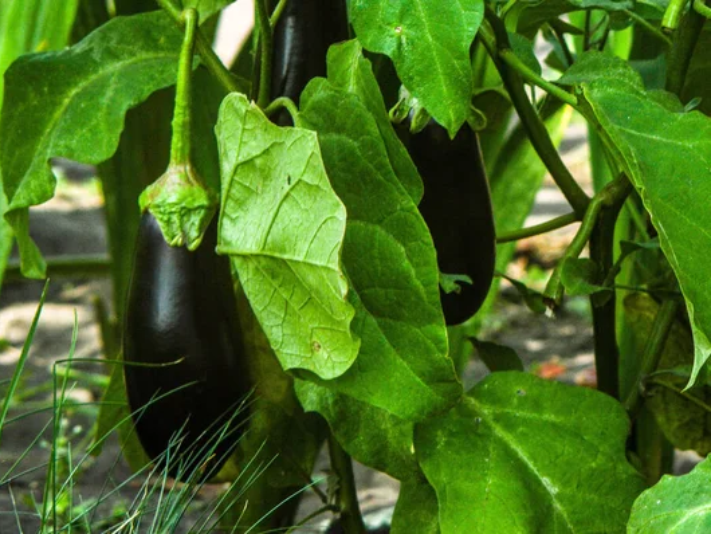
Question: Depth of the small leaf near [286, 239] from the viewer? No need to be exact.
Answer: 100 centimeters

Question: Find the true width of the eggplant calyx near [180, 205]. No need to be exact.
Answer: 5 centimeters

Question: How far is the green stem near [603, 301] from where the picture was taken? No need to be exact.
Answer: 122 centimeters

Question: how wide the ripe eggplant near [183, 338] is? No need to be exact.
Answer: 7 centimeters

